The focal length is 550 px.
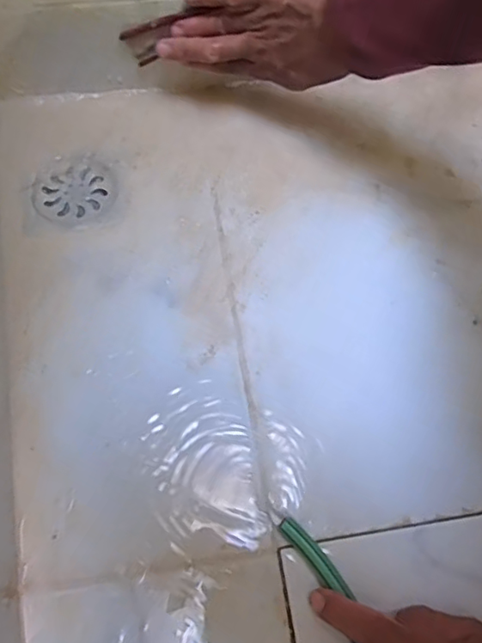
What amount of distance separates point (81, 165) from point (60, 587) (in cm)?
36.5

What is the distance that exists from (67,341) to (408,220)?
329 millimetres

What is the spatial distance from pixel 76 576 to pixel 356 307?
0.301 m

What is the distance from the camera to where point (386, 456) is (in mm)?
436

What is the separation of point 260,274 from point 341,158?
0.157m

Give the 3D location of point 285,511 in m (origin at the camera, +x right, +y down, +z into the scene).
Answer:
(0.033, 0.140, 0.407)

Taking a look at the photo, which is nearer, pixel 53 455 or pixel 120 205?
pixel 53 455

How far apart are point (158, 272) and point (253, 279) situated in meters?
0.083

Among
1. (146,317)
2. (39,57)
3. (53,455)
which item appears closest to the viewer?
(53,455)

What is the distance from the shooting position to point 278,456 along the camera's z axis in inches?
16.74

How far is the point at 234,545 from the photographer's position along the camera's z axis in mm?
396

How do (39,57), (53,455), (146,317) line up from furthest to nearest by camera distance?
(39,57) > (146,317) > (53,455)

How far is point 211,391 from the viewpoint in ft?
1.447

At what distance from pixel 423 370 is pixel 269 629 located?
9.20 inches

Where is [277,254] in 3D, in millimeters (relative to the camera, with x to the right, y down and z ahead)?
(33, -60, 495)

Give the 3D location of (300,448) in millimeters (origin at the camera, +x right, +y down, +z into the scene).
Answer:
(46, 99, 430)

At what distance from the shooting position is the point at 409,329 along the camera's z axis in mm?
476

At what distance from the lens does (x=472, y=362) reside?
18.50 inches

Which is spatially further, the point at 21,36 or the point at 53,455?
the point at 21,36

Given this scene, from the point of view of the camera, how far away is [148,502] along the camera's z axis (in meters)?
0.402

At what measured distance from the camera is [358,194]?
529 millimetres

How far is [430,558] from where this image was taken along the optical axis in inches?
15.75

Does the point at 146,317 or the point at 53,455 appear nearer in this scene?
the point at 53,455
